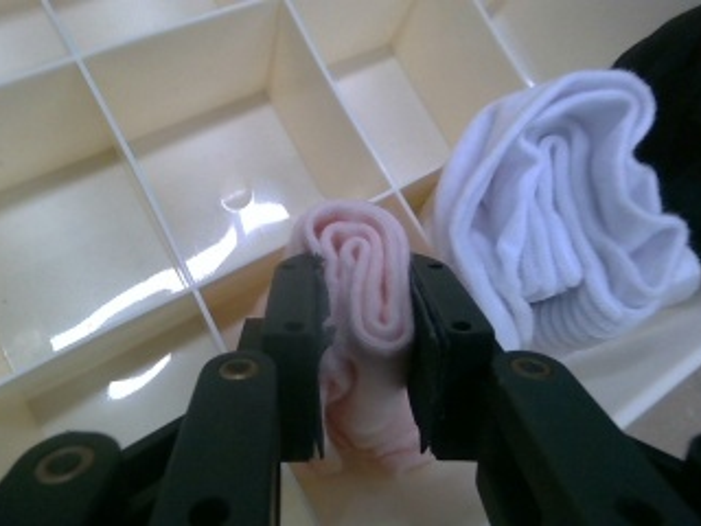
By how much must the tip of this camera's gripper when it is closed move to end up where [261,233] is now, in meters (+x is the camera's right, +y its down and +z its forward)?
(-0.031, -0.018, 0.048)

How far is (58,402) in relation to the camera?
0.13m

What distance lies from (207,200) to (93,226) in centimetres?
3.7

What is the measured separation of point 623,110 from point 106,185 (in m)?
0.15

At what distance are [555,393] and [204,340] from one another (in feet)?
0.36

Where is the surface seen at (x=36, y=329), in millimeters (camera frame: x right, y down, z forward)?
(-95, 20, 136)

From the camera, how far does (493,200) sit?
0.395 feet

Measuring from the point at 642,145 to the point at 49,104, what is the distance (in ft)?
0.53

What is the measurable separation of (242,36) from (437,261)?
0.09 meters

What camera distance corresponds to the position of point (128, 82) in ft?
0.41

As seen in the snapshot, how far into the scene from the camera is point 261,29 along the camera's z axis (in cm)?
13.7

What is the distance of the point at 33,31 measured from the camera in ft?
0.50

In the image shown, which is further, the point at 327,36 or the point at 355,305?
the point at 327,36

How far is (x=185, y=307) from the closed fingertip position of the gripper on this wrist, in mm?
46

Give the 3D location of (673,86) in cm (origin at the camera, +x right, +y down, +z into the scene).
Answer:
(8.8, -4.8, 13.6)

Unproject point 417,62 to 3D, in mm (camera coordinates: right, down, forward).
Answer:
(25, -76, 182)

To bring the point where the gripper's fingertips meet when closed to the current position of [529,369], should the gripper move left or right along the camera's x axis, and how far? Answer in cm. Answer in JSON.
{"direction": "right", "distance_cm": 2.6}

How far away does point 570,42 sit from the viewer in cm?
19.0

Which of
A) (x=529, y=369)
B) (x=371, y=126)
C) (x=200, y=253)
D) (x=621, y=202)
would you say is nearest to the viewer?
(x=529, y=369)

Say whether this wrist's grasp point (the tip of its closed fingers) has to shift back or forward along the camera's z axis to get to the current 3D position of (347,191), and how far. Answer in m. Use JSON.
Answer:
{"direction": "forward", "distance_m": 0.037}

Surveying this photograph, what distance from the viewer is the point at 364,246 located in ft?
0.30

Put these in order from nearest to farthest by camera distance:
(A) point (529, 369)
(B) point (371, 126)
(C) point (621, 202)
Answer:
(A) point (529, 369) → (C) point (621, 202) → (B) point (371, 126)

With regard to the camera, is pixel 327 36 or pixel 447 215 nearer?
pixel 447 215

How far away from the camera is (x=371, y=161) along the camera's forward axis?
128mm

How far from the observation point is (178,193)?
0.16 m

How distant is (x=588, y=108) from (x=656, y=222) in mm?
30

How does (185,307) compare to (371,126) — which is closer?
(185,307)
